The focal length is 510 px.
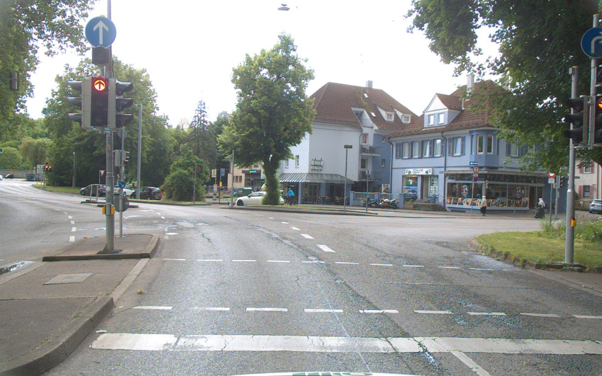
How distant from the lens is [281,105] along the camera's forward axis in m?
36.6

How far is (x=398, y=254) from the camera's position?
12.3 m

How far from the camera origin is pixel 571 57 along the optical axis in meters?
13.2

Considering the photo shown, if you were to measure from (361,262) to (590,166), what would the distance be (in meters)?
7.20

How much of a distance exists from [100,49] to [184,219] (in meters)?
13.4

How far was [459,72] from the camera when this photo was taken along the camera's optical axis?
18570mm

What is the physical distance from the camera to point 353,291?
747 cm

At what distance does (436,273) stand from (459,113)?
41809 millimetres

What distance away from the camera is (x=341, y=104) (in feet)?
201

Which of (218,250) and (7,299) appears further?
(218,250)

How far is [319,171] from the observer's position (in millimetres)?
57097

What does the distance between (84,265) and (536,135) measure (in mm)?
11944

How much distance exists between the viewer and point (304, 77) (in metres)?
35.1

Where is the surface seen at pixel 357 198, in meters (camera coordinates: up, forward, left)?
(-1.43, 55.02, -5.65)

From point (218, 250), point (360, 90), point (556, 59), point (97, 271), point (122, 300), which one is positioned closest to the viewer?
point (122, 300)

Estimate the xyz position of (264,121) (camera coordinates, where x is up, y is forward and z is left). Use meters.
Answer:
(4.48, 37.53, 3.05)

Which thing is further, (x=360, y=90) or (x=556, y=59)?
(x=360, y=90)

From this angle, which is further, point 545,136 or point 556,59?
point 545,136

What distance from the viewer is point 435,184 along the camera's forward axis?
162 feet

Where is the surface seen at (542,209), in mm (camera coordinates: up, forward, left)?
(-1810, 39451, -18456)

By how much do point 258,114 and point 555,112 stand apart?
24676mm

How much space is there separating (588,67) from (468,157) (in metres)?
33.2

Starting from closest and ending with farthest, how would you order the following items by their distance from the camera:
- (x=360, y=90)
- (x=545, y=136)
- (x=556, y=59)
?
(x=556, y=59) < (x=545, y=136) < (x=360, y=90)
